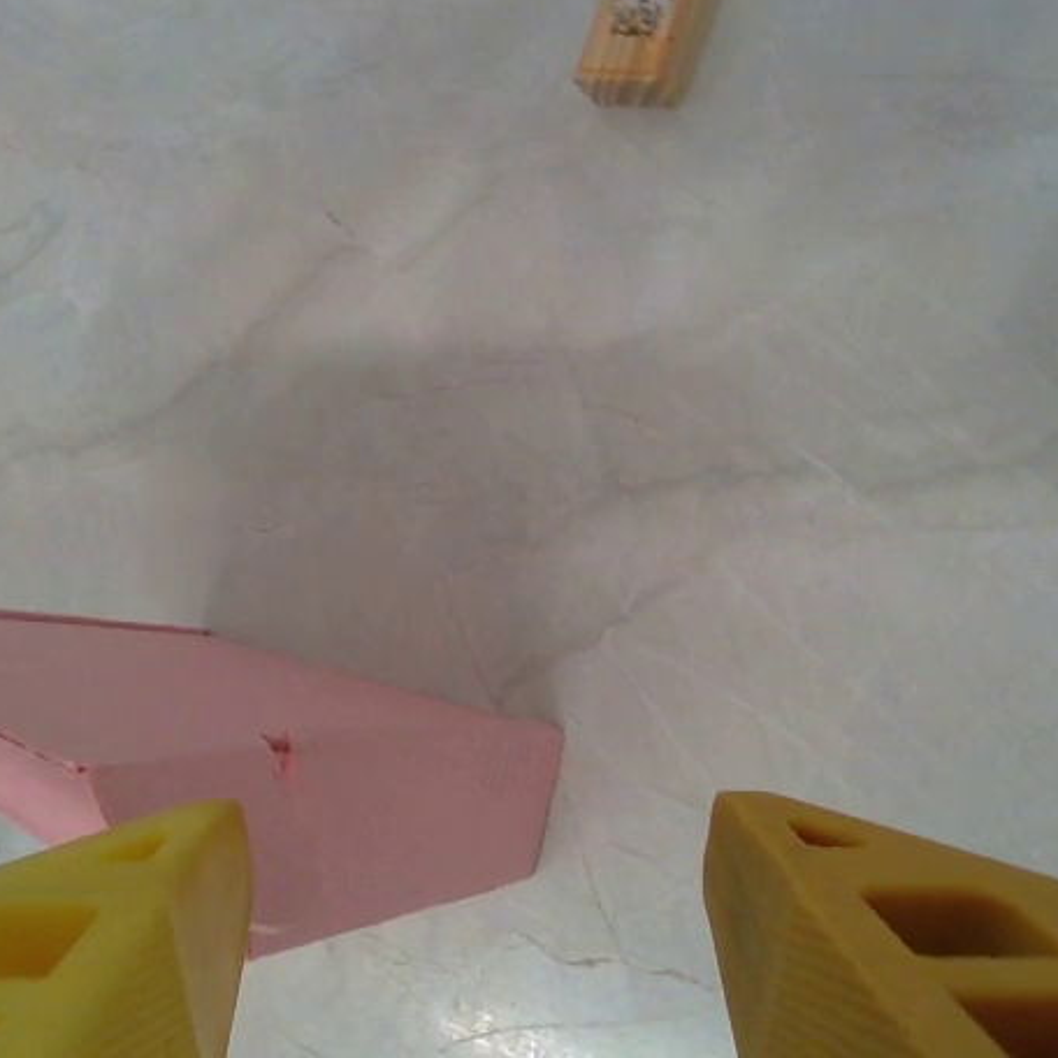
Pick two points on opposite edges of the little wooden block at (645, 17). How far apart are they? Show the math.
Physical span ≈ 3.2 cm
Opposite edges: (601, 2), (704, 37)
Span in pixels = √((704 - 601)² + (37 - 2)²) = 109 px
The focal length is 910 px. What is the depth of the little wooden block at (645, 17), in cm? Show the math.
Depth = focal length × physical span / span in pixels = 910 × 3.2 / 109 = 26.7 cm
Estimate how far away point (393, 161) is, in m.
0.32
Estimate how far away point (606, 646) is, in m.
0.24
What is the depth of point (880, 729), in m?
0.20
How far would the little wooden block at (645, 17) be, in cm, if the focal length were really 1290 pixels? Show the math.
Depth = focal length × physical span / span in pixels = 1290 × 3.2 / 109 = 37.9 cm
